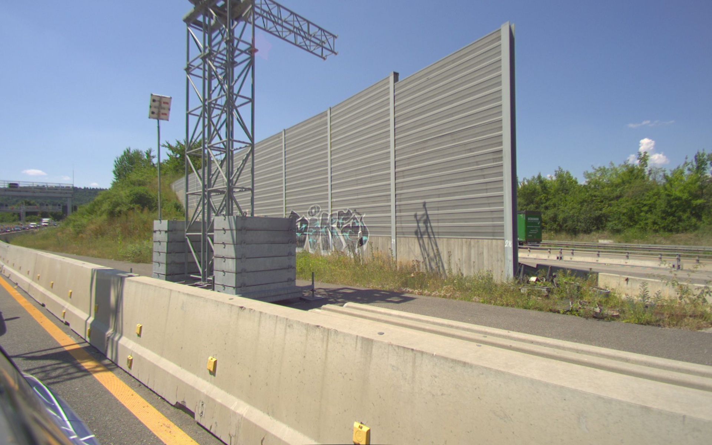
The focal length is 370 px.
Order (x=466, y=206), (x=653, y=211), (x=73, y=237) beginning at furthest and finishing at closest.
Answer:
1. (x=653, y=211)
2. (x=73, y=237)
3. (x=466, y=206)

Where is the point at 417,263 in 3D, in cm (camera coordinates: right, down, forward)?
(180, 112, 1002)

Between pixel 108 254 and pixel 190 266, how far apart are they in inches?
526

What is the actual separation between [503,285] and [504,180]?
7.66 feet

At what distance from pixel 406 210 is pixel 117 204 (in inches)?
1135

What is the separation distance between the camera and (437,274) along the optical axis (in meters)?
9.74

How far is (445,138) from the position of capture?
9.63m

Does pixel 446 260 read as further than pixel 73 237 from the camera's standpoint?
No

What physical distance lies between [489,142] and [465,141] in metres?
0.70

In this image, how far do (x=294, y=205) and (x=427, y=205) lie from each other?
842 cm

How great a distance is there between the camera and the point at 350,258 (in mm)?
11505

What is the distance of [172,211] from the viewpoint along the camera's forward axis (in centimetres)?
3219

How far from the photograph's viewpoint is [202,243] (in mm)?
7695

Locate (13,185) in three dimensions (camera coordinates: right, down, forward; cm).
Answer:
(-4674, -476, 5135)

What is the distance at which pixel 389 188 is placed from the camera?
38.1 feet

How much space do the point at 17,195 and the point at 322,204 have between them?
2253 inches

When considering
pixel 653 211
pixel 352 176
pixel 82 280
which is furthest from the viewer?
pixel 653 211

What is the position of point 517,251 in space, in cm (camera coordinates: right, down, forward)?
(367, 65, 813)

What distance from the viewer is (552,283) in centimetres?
715

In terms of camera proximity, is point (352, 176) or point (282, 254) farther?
point (352, 176)

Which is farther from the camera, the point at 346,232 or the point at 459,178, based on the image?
the point at 346,232

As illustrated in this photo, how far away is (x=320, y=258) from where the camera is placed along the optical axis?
43.9ft

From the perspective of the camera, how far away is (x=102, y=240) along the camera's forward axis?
26212 millimetres
